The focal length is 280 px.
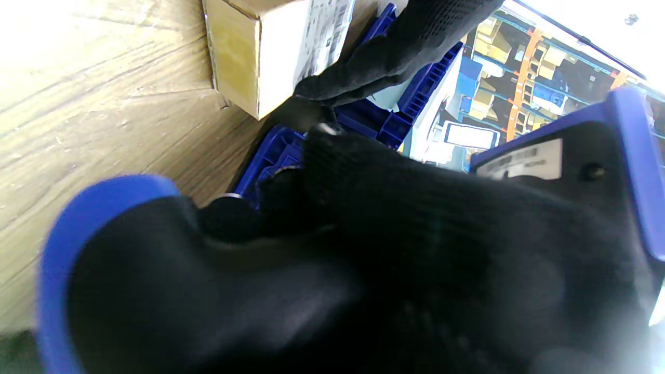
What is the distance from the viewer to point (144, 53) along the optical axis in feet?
0.504

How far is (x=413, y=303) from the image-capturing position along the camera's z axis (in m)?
0.066

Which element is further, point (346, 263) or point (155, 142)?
point (155, 142)

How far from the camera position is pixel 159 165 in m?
0.212

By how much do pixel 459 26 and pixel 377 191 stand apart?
0.164 meters

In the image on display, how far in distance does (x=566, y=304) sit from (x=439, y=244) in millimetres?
29

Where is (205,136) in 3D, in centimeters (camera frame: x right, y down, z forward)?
(-11.2, -4.0, 24.1)

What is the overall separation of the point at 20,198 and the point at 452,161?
0.731 meters

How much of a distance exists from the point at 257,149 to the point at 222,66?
0.511 ft

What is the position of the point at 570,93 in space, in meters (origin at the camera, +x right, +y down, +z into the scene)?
(0.742, -0.288, 0.895)

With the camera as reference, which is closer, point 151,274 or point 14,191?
point 151,274

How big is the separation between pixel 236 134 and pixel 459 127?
2.181 feet

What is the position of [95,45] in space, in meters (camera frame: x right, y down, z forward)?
(-0.113, -0.065, 0.130)

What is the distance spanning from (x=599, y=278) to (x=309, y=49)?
219 millimetres

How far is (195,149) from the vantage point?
23.9cm

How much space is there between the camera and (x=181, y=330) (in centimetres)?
5.2

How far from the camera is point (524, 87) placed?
89.5 cm

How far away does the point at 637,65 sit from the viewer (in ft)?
3.209

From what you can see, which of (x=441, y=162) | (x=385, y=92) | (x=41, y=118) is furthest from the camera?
(x=441, y=162)

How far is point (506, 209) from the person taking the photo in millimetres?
64

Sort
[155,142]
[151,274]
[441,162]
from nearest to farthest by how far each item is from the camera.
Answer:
[151,274] < [155,142] < [441,162]

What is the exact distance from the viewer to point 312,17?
0.657 ft

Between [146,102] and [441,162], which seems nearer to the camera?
[146,102]
